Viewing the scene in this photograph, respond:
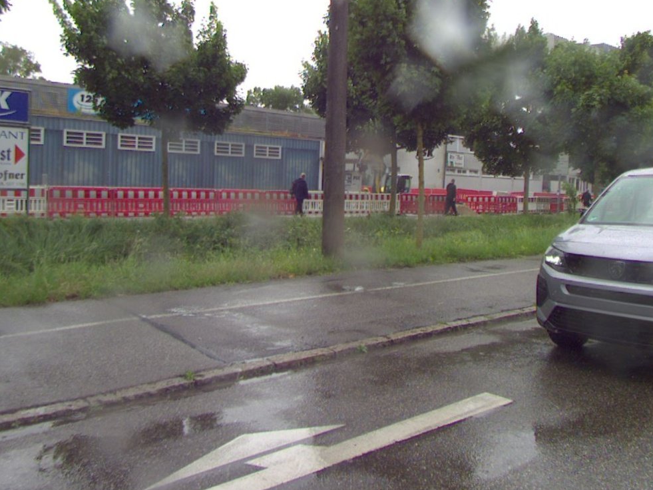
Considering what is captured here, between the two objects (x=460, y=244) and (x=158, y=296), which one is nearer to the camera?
(x=158, y=296)

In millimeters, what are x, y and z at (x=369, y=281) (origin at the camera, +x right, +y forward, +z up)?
(607, 9908, -510)

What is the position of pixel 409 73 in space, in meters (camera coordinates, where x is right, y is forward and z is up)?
(1.51, 12.07, 3.03)

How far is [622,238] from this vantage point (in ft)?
19.3

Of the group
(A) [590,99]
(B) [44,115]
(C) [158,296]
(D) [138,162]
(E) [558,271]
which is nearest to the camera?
(E) [558,271]

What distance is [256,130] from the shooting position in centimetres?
4003

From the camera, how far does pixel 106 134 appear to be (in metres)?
32.7

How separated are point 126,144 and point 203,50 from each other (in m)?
18.6

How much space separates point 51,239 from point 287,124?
30.5 meters

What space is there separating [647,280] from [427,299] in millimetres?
3400

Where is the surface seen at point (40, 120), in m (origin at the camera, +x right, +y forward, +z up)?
(-13.62, 30.19, 5.69)

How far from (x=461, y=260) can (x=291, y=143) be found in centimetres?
2932

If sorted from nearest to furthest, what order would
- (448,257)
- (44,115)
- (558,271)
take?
(558,271) < (448,257) < (44,115)

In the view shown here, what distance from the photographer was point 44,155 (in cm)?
3069

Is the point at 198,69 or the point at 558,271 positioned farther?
the point at 198,69

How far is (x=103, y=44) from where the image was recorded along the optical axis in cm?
1569

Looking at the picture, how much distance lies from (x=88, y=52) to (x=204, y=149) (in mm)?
20407

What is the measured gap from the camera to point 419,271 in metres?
11.2

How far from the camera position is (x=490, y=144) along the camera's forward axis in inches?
1236

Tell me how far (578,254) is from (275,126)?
38357 millimetres

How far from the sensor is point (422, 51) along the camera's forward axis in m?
13.2

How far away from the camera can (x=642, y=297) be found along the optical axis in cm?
575

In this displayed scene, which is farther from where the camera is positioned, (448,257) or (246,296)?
(448,257)
